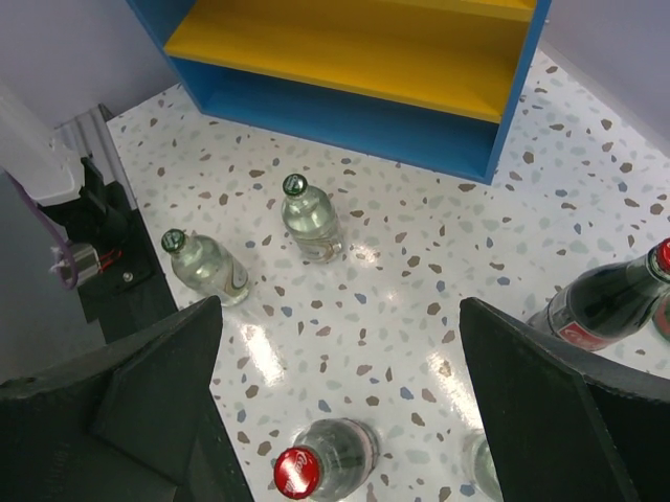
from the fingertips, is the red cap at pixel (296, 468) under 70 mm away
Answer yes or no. No
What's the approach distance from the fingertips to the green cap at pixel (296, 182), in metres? Approximately 0.261 m.
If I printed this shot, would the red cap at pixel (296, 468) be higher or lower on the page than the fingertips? The red cap at pixel (296, 468) is lower in the shot.
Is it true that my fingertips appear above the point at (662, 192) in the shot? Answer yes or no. No.
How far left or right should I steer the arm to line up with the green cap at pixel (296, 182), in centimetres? About 4.9 cm left.
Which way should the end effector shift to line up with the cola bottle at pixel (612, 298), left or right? Right, that's it.
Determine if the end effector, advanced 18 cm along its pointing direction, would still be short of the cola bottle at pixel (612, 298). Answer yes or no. No
